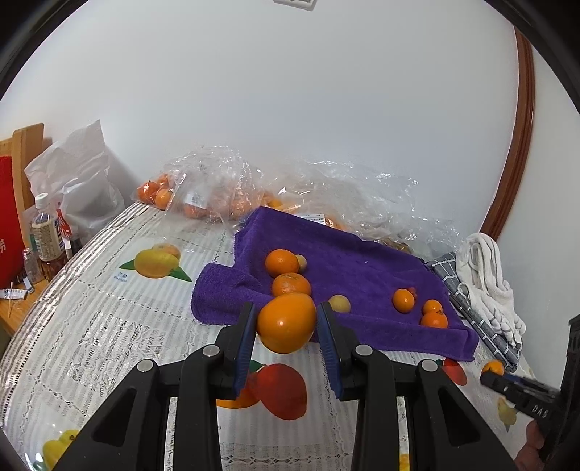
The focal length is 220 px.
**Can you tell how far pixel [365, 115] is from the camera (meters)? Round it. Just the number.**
0.38

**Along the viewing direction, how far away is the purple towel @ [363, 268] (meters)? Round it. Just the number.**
0.36

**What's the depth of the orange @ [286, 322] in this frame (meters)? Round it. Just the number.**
0.11

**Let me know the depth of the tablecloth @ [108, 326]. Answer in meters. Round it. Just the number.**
0.14

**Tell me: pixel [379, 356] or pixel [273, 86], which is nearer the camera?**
pixel [379, 356]

